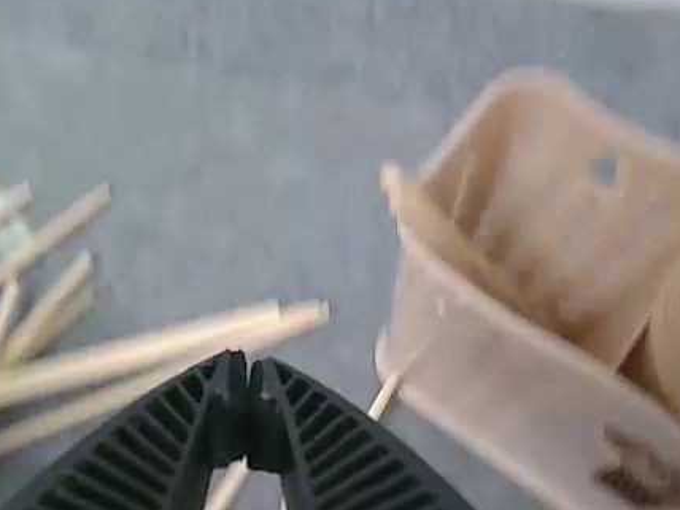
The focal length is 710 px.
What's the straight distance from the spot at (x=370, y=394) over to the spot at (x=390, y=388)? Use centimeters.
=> 0.9
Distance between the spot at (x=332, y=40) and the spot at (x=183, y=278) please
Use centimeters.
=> 17.0
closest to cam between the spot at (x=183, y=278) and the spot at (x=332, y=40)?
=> spot at (x=183, y=278)
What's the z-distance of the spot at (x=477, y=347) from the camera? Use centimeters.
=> 23.6
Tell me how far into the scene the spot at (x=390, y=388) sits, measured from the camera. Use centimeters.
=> 34.1
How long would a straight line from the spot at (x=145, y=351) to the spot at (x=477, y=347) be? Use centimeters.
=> 17.8
